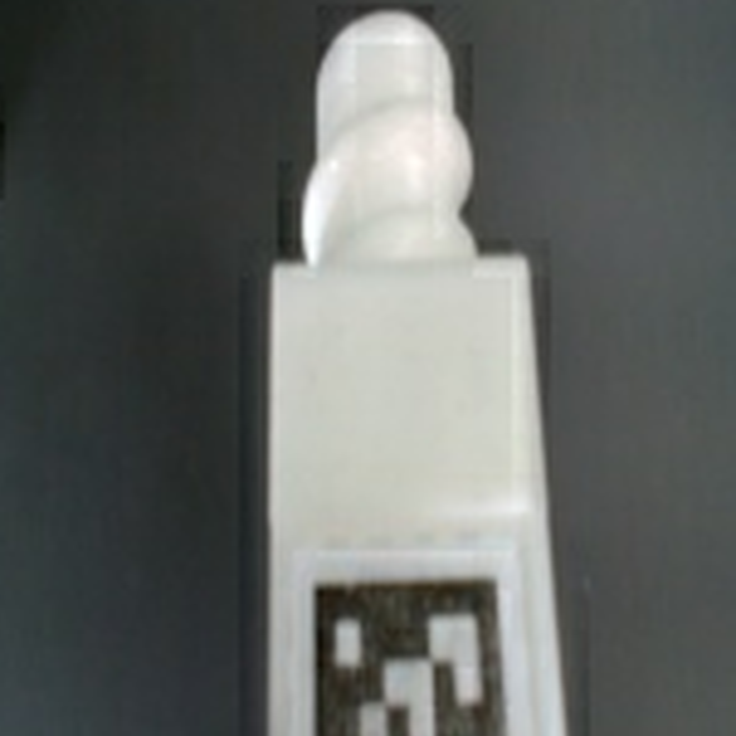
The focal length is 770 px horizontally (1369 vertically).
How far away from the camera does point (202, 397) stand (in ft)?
0.552

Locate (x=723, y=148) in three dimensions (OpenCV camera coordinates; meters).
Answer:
(0.085, -0.030, 0.188)

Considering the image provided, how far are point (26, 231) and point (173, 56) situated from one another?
38mm

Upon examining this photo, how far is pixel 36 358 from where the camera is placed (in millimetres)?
164

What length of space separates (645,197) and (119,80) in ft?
0.399

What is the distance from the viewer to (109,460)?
16.5 centimetres

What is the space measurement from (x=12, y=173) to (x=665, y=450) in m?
0.151

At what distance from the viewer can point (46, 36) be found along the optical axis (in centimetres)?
16.8

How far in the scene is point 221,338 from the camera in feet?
0.556

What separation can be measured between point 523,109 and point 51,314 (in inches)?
4.29

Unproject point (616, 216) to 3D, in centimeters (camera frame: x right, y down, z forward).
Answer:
(5.9, -2.0, 18.3)

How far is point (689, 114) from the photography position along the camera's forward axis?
187 millimetres

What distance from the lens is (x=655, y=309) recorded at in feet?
0.602

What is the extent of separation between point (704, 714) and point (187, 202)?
0.448 feet

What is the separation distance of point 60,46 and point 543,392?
0.116 m

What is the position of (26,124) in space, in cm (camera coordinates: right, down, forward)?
(-7.3, -2.9, 16.7)

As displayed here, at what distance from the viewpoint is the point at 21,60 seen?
0.549ft

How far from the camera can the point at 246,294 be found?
17.1 cm
